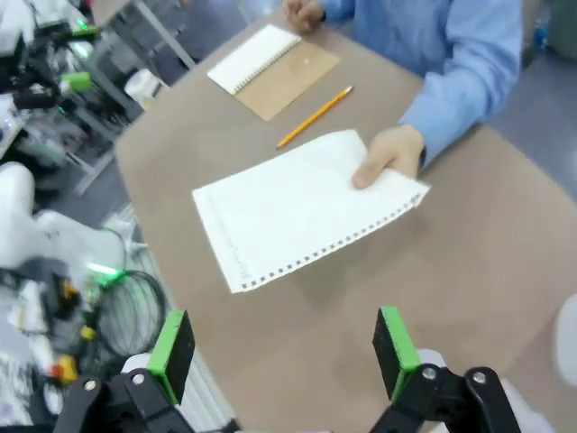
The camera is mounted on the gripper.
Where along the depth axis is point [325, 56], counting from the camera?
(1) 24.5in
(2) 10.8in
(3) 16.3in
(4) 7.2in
1
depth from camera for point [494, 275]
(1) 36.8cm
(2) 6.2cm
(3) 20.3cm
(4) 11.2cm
1
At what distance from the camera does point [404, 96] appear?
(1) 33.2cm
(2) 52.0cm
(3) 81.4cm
2
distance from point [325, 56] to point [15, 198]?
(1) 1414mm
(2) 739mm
2
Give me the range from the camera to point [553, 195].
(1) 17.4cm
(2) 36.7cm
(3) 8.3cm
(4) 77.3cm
2
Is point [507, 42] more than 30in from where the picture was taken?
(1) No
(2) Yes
1
